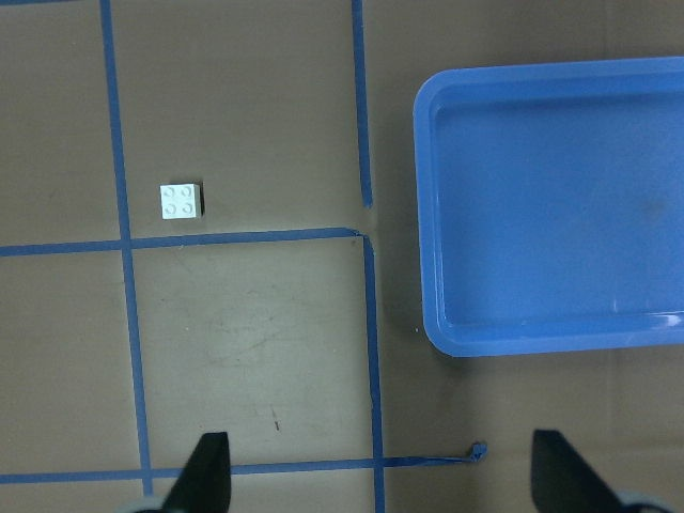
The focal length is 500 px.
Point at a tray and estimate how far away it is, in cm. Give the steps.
Position in the image: (549, 165)
Endpoints: (547, 64), (561, 349)
Size in the image = √((561 − 547)² + (349 − 64)²) = 285 px
Real size ≈ 26.2 cm
Distance from the camera = focal length × real size / size in the image = 500 × 26.2 / 285 = 46.0 cm
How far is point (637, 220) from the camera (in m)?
0.487
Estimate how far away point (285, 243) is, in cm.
49.4
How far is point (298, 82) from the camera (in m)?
0.482
